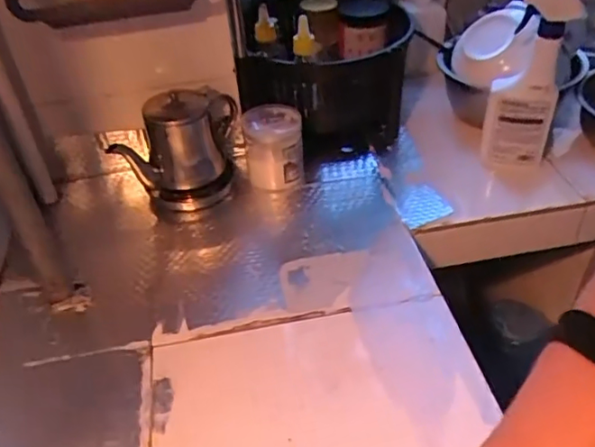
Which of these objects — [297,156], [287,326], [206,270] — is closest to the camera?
[287,326]

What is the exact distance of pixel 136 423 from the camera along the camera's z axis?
551mm

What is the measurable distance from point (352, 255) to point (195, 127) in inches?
10.36

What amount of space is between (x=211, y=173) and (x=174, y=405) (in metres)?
0.326

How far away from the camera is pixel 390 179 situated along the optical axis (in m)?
0.832

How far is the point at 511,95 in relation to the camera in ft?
2.514

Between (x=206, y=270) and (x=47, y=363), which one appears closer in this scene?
(x=47, y=363)

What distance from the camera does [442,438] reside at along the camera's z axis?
522 mm

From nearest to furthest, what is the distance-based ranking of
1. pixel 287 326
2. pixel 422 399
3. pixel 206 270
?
pixel 422 399 → pixel 287 326 → pixel 206 270

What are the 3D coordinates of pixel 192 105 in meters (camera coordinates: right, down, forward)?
(-0.138, -0.155, 0.750)

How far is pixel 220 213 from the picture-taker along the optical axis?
0.789 m

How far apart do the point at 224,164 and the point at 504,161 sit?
403mm

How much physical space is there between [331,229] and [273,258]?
92mm

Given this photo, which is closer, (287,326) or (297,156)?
(287,326)

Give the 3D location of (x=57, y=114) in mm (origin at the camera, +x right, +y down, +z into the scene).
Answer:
(-327, -149, 776)

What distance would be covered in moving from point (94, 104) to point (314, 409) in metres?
0.512

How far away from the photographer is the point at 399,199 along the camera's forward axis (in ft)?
2.617

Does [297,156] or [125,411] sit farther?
[297,156]

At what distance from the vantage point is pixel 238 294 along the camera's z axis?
2.201ft

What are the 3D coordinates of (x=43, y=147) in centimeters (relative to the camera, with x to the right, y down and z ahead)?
(-35.2, -10.6, 79.1)

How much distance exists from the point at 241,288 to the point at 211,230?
0.123 m

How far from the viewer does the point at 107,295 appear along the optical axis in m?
0.680

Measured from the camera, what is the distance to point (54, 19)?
0.652 meters
